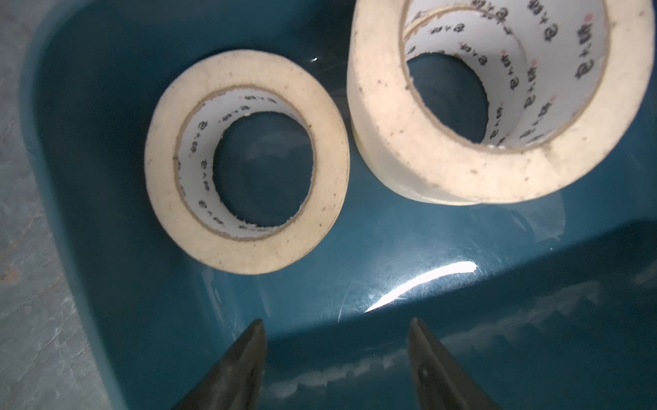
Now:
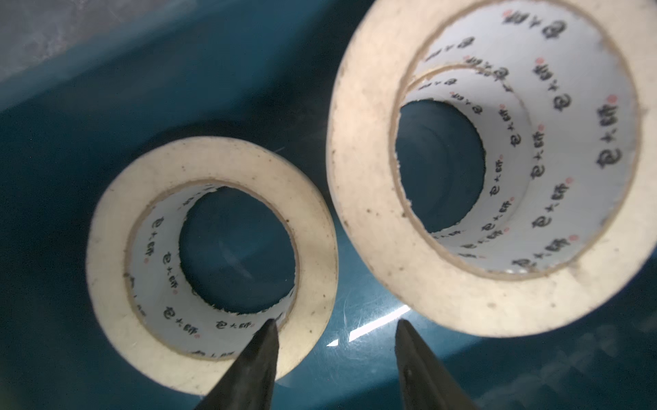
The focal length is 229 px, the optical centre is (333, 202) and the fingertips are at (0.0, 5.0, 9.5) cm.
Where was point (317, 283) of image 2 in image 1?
[330, 183]
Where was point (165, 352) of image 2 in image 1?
[198, 228]
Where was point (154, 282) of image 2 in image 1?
[193, 177]
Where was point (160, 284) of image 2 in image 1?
[197, 182]
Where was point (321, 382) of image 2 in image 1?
[321, 300]
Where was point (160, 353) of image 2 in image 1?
[194, 229]
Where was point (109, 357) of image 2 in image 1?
[152, 231]
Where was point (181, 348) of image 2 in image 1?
[211, 227]
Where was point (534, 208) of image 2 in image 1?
[523, 127]
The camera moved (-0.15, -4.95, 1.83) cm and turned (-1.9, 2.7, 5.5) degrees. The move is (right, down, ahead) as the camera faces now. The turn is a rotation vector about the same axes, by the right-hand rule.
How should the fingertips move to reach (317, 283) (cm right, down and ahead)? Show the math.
In image 1: (330, 183)
Lens distortion: small
With the camera's turn undone = (330, 183) rotated by (1.9, -2.7, -5.5) degrees = (317, 176)
Parallax in y = 176 − 283 = -107 px
Pixels from centre = 176 − 202 = -26 px
Depth = (focal length × move down − pixels from centre × move ahead) / parallax = (229 × (-4.95) − (-26) × 1.83) / (-107) = (-1133.55 − (-47.58)) / (-107) = -1085.97 / (-107) = 10.1 cm
Right of the camera ≈ -0.7 cm
Down from the camera ≈ 3.4 cm
From the fingertips = (right, down, depth) − fingertips = (-0.7, 3.4, 10.1) − (0.0, 5.0, 9.5) = (-0.7, -1.6, 0.6) cm
Between the fingers? maybe
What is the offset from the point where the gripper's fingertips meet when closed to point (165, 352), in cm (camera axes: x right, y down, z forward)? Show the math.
In image 1: (198, 228)
Lens distortion: small
With the camera's turn undone = (198, 228) rotated by (1.9, -2.7, -5.5) degrees = (187, 235)
Parallax in y = 235 − 352 = -117 px
Pixels from centre = 235 − 202 = 33 px
Depth = (focal length × move down − pixels from centre × move ahead) / parallax = (229 × (-4.95) − 33 × 1.83) / (-117) = (-1133.55 − 60.39) / (-117) = -1193.94 / (-117) = 10.2 cm
Right of the camera ≈ -7.5 cm
Down from the camera ≈ 6.3 cm
From the fingertips = (right, down, depth) − fingertips = (-7.5, 6.3, 10.2) − (0.0, 5.0, 9.5) = (-7.5, 1.3, 0.7) cm
Between the fingers? no
